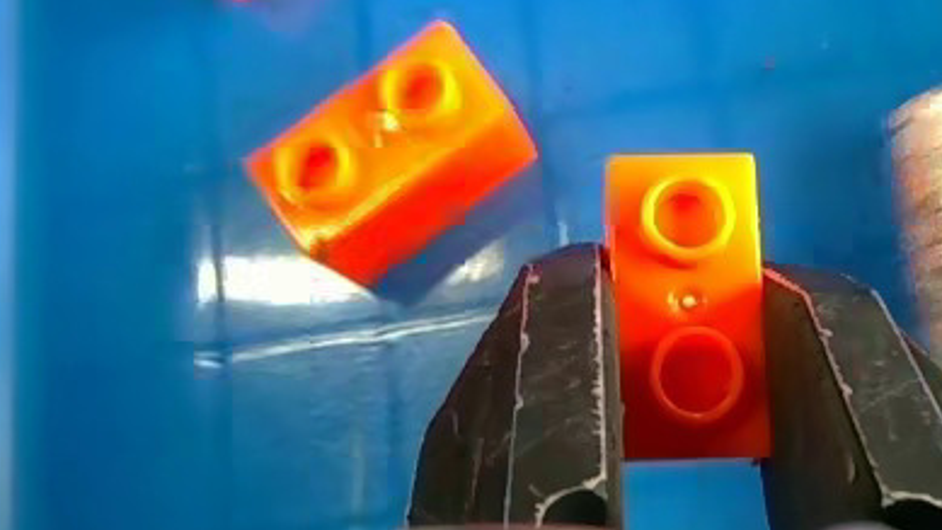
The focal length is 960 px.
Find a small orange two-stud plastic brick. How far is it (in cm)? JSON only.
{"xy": [364, 197], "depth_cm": 10.8}
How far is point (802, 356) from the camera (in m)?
0.089
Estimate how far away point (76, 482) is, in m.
0.120
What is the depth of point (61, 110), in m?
0.134
